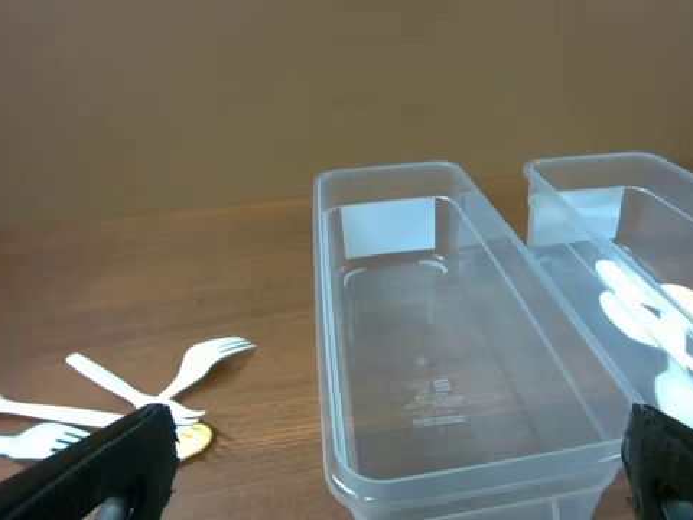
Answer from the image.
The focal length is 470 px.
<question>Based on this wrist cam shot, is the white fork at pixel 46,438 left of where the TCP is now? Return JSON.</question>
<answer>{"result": true}</answer>
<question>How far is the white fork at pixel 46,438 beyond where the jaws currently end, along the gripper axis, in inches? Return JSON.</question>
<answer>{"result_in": 5.5}</answer>
